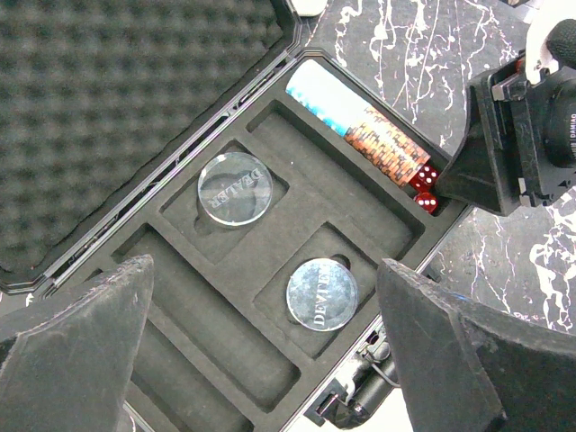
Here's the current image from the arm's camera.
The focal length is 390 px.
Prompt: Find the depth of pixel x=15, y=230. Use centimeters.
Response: Approx. 27.4 centimeters

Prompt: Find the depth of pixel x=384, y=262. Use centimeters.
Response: Approx. 14.3 centimeters

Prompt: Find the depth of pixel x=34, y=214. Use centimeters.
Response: Approx. 27.9 centimeters

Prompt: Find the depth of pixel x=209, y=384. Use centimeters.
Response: Approx. 30.3 centimeters

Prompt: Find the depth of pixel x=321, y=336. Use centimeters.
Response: Approx. 30.8 centimeters

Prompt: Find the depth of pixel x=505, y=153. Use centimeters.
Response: Approx. 27.0 centimeters

